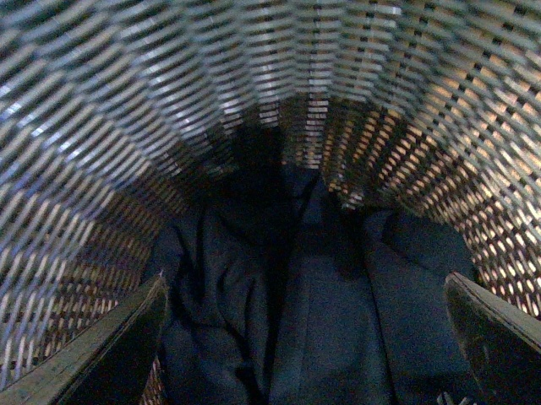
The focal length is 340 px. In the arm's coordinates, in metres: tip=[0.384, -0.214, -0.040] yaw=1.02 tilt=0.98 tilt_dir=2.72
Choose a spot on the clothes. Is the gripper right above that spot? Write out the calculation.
Clothes: at (337, 338)
Where the gripper would land: (320, 334)
Error right in the image ~ 0.012 m
Error up in the image ~ -0.003 m
Image right, in the arm's axes = (cos(yaw), sin(yaw)) = (cos(1.02), sin(1.02)) = (0.523, 0.852)
Image up, in the arm's axes = (-sin(yaw), cos(yaw)) = (-0.852, 0.523)
Move = error right * image right + error up * image up = 0.012 * (0.523, 0.852) + (-0.003) * (-0.852, 0.523) = (0.009, 0.009) m
Target = tip + move = (0.384, -0.214) + (0.009, 0.009) = (0.393, -0.205) m
Distance to move = sqrt(0.009**2 + 0.009**2) = 0.013 m
Lined up (within 0.02 m)? 0.013 < 0.02, so yes
